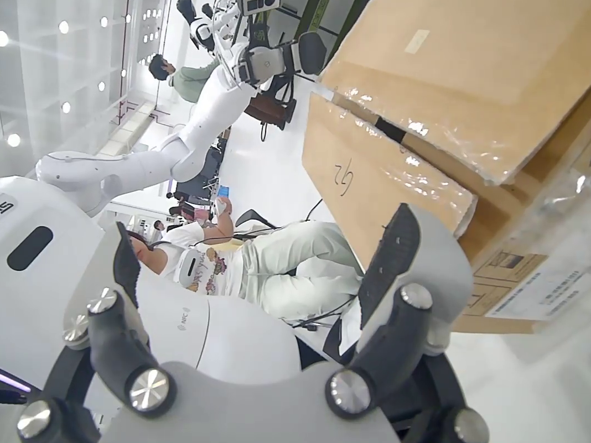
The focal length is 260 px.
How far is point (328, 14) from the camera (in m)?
1.72
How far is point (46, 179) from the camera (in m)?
0.49
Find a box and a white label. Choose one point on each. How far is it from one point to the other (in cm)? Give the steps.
Box: pixel (535, 143), depth ≈ 11.0 cm
White label: pixel (423, 34), depth ≈ 20.9 cm
Gap in the image plane ≈ 11.8 cm
Depth gap = 20.9 - 11.0 = 9.9 cm
Distance = √(gap in the image plane² + depth gap²) = √(11.8² + 9.9²) = 15.4 cm
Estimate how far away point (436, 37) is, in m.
0.19
